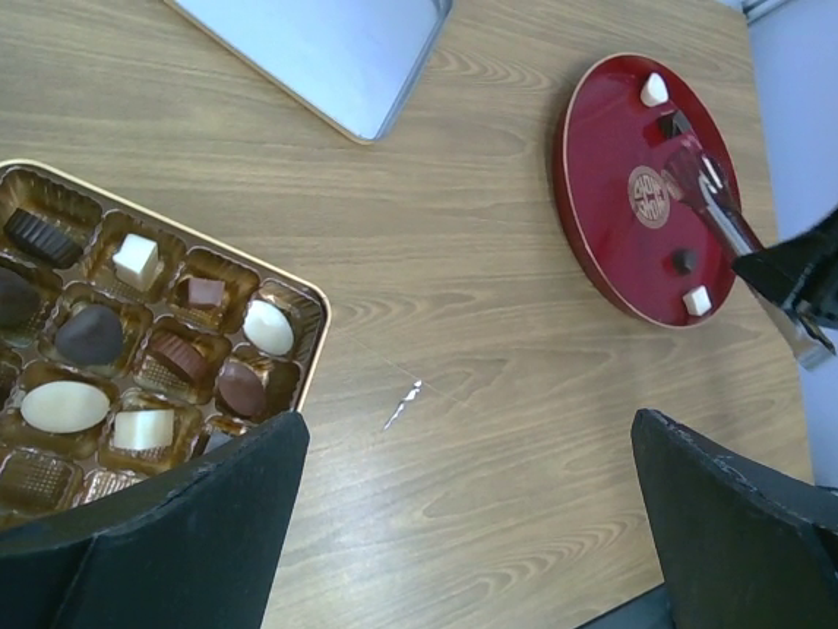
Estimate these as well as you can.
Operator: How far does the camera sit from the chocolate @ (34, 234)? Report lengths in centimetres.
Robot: 29.7 centimetres
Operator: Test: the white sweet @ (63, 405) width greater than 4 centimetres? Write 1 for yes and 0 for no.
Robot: 0
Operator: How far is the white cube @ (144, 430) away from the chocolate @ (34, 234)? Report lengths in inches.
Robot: 4.6 inches
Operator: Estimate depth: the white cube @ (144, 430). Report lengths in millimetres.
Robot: 313 millimetres
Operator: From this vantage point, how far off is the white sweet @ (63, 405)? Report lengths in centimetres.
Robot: 30.1 centimetres
